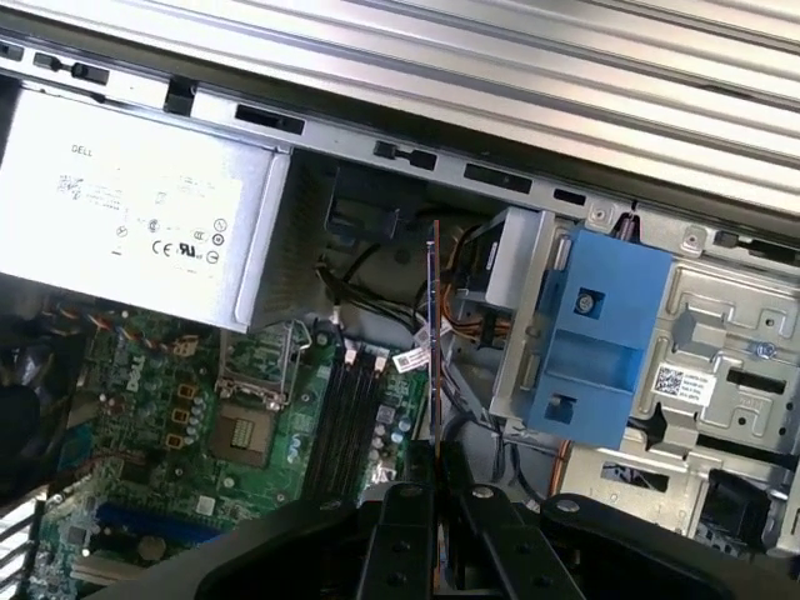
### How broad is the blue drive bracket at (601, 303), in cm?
4.0

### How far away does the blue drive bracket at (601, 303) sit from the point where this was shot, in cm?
19.5

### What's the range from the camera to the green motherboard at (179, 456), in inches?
13.8

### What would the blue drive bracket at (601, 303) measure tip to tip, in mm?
81

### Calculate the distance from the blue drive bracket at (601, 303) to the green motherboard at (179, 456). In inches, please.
12.0

